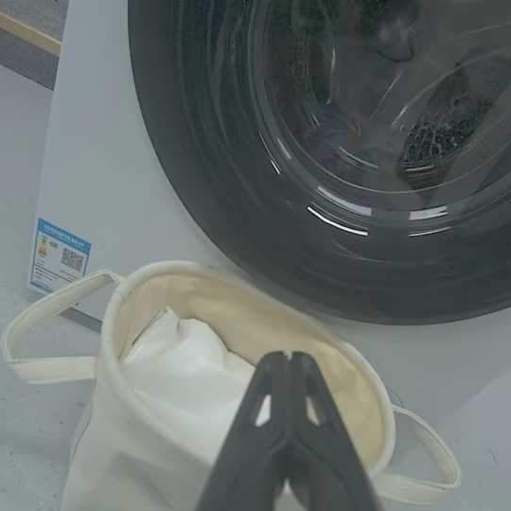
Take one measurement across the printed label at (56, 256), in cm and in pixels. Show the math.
Physical span ≈ 7.2 cm
Edge pixels: (33, 253), (86, 262)
Apparent span = sqrt((86 - 33)^2 + (262 - 253)^2) = 54 px
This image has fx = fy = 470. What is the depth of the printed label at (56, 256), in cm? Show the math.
Distance from the camera = focal length * physical span / apparent span = 470 * 7.2 / 54 = 62.7 cm
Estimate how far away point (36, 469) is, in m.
0.499
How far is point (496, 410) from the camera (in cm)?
96.5
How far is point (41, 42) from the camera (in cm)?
110.0
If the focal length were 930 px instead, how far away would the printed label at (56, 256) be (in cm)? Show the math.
Distance from the camera = focal length * physical span / apparent span = 930 * 7.2 / 54 = 124.0 cm
